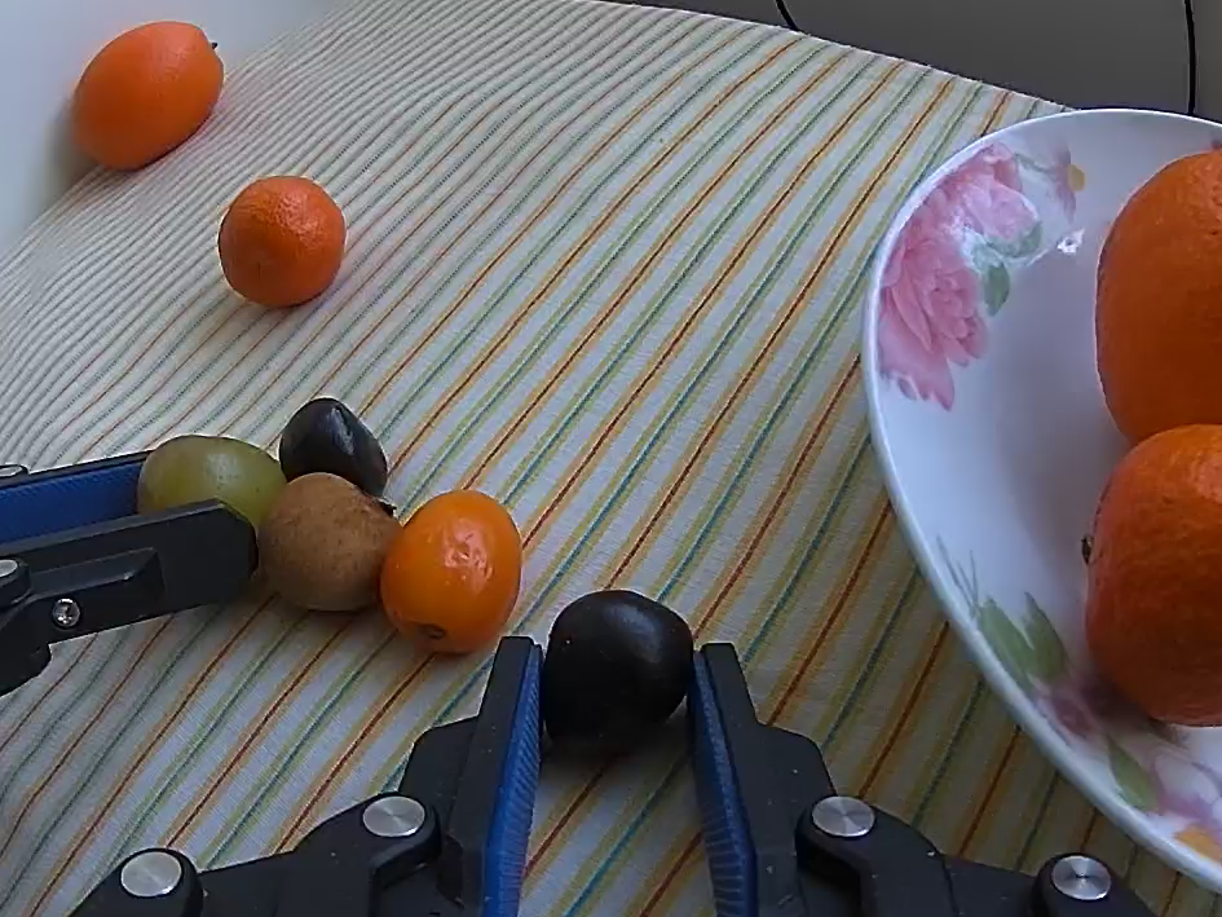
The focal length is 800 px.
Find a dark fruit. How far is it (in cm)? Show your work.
Location: (617, 668)
Opposite edges: (543, 657), (689, 685)
Apparent span = sqrt((689 - 543)^2 + (685 - 657)^2) = 149 px
True span ≈ 2.2 cm
Depth = focal length * true span / apparent span = 800 * 2.2 / 149 = 11.8 cm
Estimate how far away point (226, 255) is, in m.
0.200
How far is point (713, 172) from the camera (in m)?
0.206
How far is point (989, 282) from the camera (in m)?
0.138
